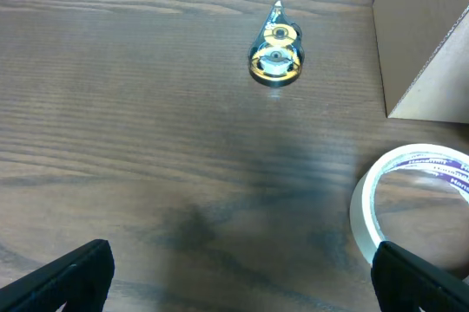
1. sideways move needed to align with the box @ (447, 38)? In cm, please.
11.1 cm to the right
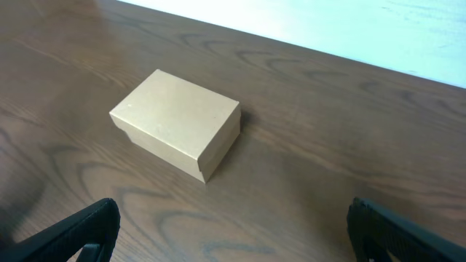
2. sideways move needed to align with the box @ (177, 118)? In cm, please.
9.3 cm to the left
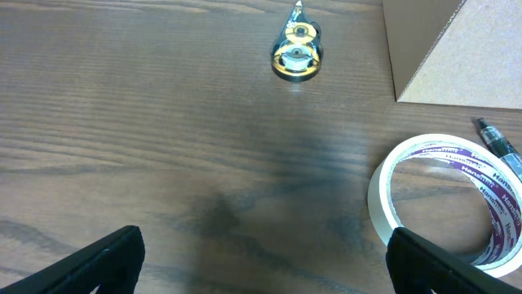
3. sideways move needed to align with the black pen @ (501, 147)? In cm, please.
17.5 cm to the right
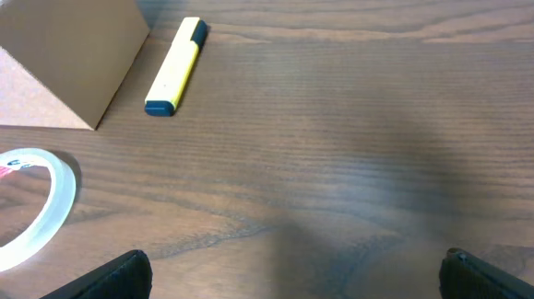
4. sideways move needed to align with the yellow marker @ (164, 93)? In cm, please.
10.8 cm to the left
